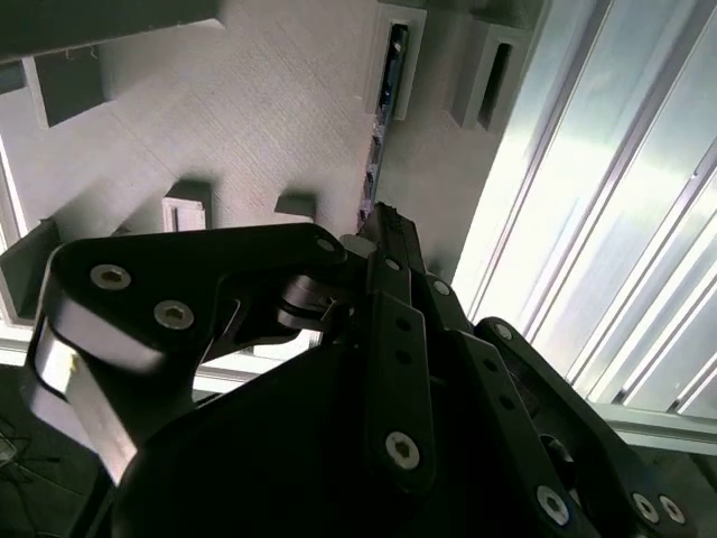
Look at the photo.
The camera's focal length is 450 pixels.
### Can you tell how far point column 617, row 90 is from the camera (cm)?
17.9 cm.

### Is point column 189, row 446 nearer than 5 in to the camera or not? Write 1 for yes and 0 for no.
1

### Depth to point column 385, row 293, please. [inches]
4.2 in.

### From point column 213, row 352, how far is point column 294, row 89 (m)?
0.117 m.

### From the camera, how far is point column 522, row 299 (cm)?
23.8 cm.

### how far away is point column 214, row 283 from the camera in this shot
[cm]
8.7 cm.

